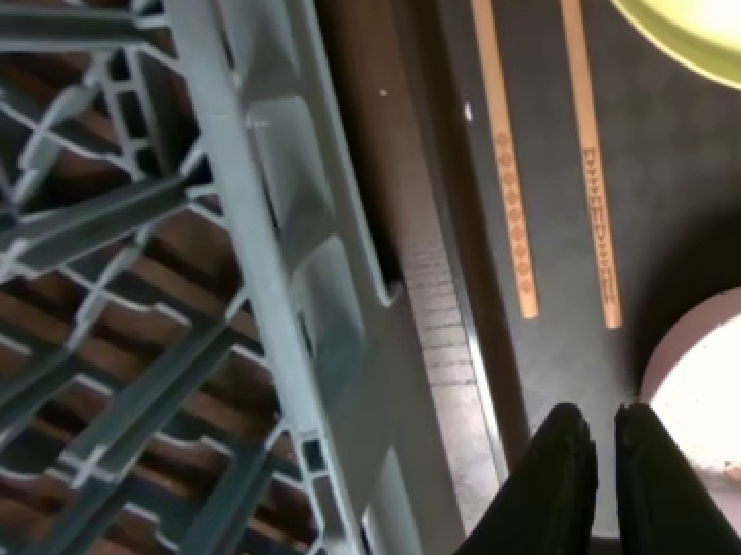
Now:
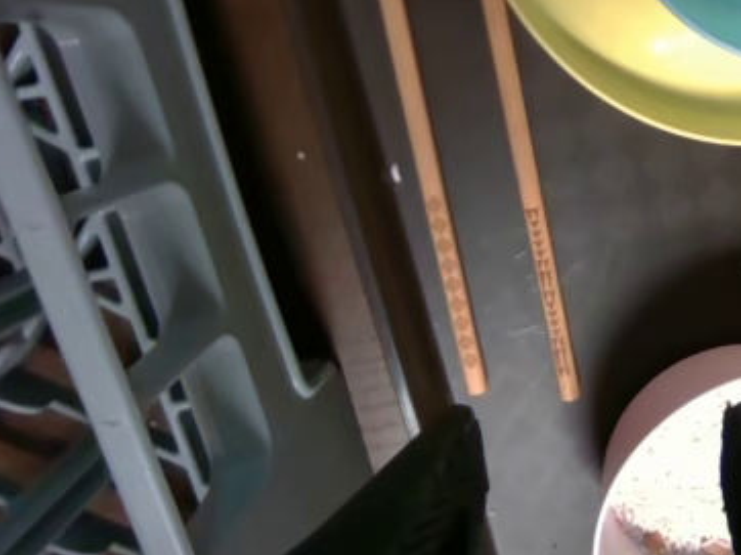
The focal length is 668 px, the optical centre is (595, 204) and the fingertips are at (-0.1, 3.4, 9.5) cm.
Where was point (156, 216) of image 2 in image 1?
[283, 124]
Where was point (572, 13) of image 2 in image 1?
out of view
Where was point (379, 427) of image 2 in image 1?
[439, 345]
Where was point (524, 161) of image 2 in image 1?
[584, 103]
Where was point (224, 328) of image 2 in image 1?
[333, 228]
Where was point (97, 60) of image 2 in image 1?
out of view
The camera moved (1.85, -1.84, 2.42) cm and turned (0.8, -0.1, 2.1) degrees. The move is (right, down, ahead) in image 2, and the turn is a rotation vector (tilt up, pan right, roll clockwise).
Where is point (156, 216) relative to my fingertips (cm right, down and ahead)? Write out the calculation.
Match in image 1: (283, 124)
Lens distortion: small
Without the rotation = (283, 124) rotated by (-0.8, 0.1, -2.1) degrees = (282, 145)
Disparity in x = 282 − 156 = 126 px
Pixels from centre = 282 − 595 = -313 px
Depth = (focal length × move right − pixels from centre × move ahead) ÷ disparity = (668 × 1.85 − (-313) × 2.42) ÷ 126 = (1235.8 − (-757.46)) ÷ 126 = 1993.26 ÷ 126 = 15.8 cm
Right of the camera ≈ -10.5 cm
Down from the camera ≈ 0.3 cm
Offset = (right, down, depth) − fingertips = (-10.5, 0.3, 15.8) − (-0.1, 3.4, 9.5) = (-10.4, -3.1, 6.3) cm
Between the fingers? no
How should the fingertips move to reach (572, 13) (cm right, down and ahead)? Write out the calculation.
Match in image 1: out of view, so can't triangulate
Estimated depth ≈ 20.4 cm
Right of the camera = (x − centre x) × depth ÷ focal length = (572 − 595) × 20.4 ÷ 668 = -0.7 cm
Down from the camera = (y − centre y) × depth ÷ focal length = (13 − 204) × 20.4 ÷ 668 = -5.8 cm
Offset = (right, down, depth) − fingertips = (-0.7, -5.8, 20.4) − (-0.1, 3.4, 9.5) = (-0.6, -9.2, 10.9) cm
Between the fingers? no
